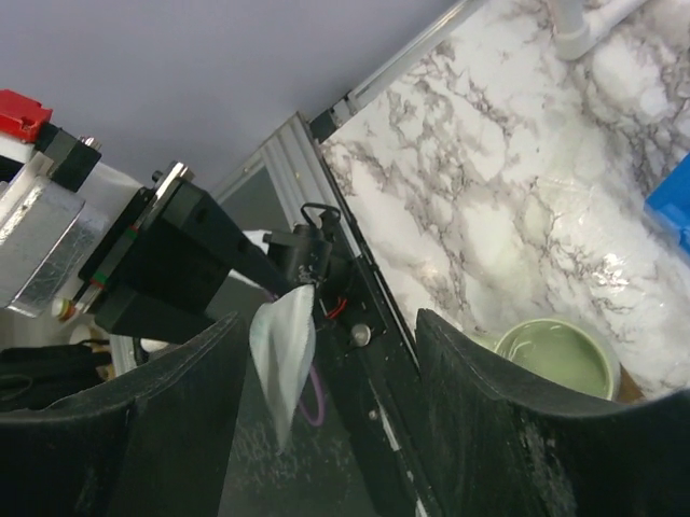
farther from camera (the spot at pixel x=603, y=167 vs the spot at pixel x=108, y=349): spot at pixel x=108, y=349
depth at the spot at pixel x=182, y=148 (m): 0.668
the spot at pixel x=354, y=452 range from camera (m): 0.537
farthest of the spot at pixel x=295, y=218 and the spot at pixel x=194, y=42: spot at pixel x=295, y=218
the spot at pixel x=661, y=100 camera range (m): 0.428
